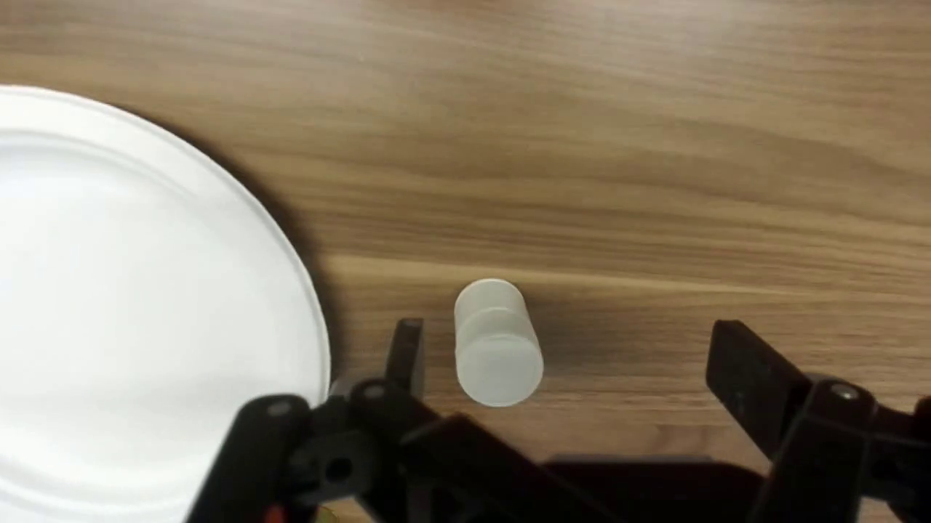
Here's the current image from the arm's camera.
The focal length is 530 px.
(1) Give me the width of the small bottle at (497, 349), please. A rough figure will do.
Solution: 0.03 m.
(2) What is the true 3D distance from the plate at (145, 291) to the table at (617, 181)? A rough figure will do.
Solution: 0.21 m.
